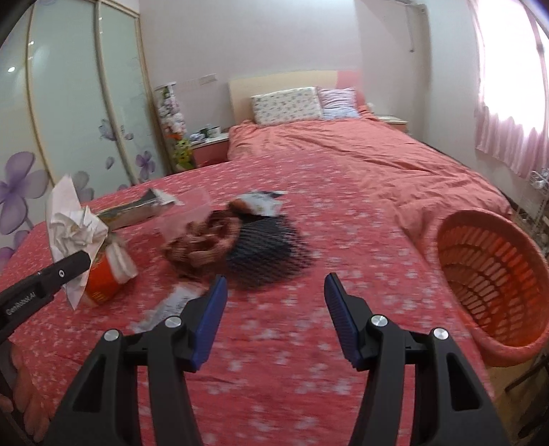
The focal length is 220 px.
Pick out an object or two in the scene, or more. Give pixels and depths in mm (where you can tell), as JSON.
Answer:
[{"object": "flat white packet", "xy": [174, 301], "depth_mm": 183}, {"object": "snack wrapper", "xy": [260, 202], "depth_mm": 289}, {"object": "orange basket", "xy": [493, 279]}, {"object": "plaid cloth", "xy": [203, 240], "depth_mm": 207}]

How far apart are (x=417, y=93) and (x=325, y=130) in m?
1.875

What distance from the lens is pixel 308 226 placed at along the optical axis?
0.926ft

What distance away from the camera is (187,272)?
21.2 cm

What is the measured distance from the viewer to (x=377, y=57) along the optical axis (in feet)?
6.187

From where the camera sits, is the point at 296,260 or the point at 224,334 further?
the point at 296,260

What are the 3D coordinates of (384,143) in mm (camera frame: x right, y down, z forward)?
(760, -557, 1327)

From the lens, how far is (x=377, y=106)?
2.256 m

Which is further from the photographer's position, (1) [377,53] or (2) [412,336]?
(1) [377,53]

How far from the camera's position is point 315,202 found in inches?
12.80

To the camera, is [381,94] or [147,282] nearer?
[147,282]

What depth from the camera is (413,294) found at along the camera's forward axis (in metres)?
0.174

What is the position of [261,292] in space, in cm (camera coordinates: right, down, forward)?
(-1.3, 6.8, 20.7)

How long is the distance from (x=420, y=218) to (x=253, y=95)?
6.598ft

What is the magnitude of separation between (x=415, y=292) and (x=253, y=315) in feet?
0.516

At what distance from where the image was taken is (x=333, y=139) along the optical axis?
1.477 meters

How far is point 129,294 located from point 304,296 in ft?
0.673

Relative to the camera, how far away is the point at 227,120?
222.2 centimetres
